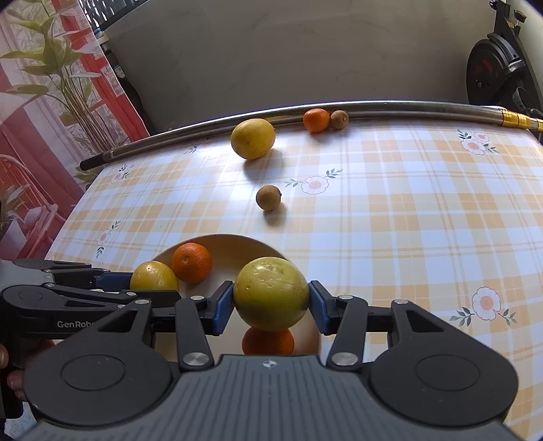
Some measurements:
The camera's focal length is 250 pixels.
<question>If the arm drove the camera straight at either of the small orange fruit at (191,259) or the yellow lemon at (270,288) at the same speed, which would leave more time to stop before impact?</question>
<answer>the small orange fruit</answer>
<question>If this were one lens of a stereo pair, which would show the smaller disparity between left and right images: the small orange fruit at (191,259) or the yellow lemon?</question>
<answer>the small orange fruit</answer>
